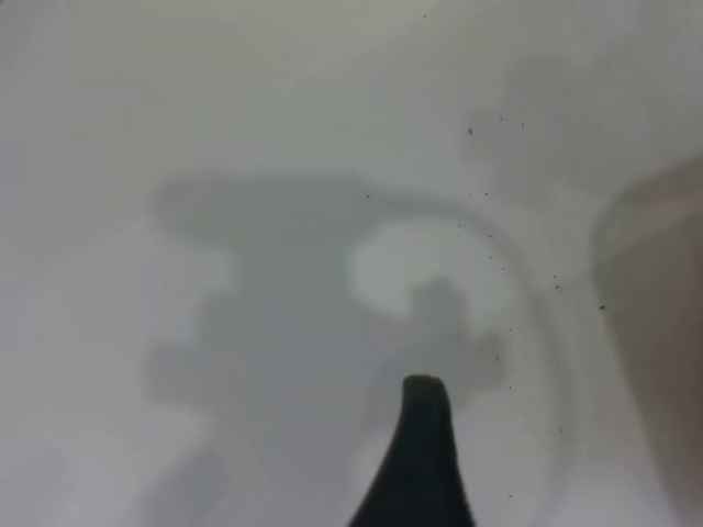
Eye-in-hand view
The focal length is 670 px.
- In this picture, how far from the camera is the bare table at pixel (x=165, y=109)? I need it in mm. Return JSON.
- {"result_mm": 305}
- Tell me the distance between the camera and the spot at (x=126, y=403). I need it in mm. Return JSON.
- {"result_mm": 305}
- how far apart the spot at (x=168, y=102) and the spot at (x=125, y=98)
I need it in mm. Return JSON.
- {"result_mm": 19}
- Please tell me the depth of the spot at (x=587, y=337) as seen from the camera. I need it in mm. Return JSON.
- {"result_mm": 323}
